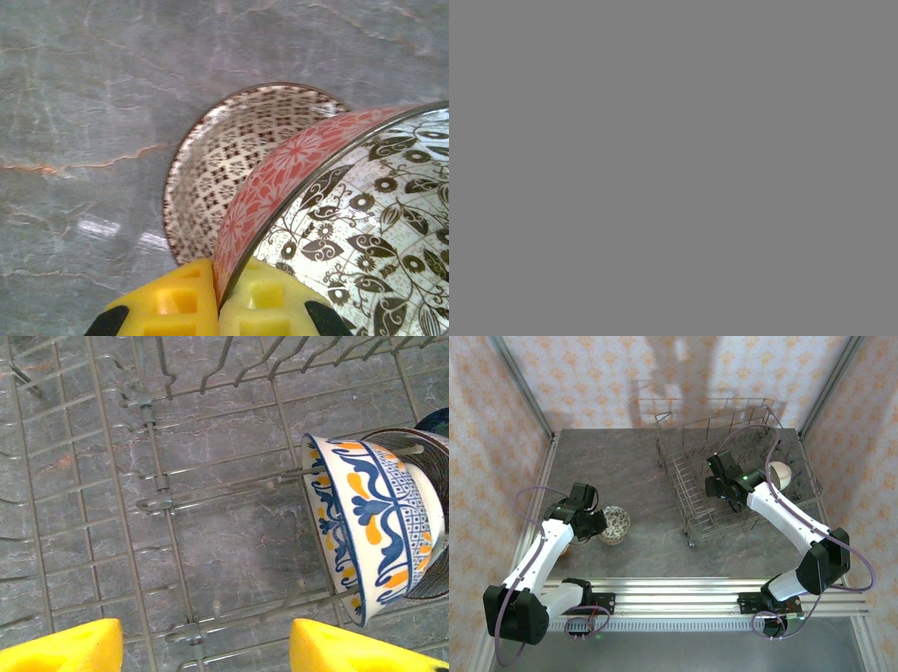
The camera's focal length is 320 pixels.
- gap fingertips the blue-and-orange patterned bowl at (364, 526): 9.6 cm
